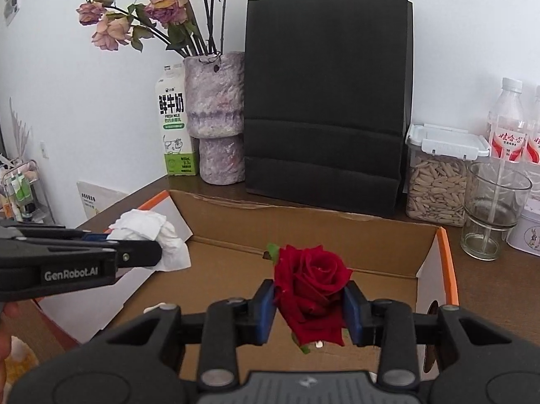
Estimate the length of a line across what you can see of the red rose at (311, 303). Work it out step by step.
Physical size ~ 4.3 cm
Edges: (311, 343), (313, 247)
Size in pixels = sqrt((313 - 311)**2 + (343 - 247)**2) = 96 px
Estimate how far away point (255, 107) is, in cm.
46.0
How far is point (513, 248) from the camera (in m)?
0.37
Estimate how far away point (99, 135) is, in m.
0.84
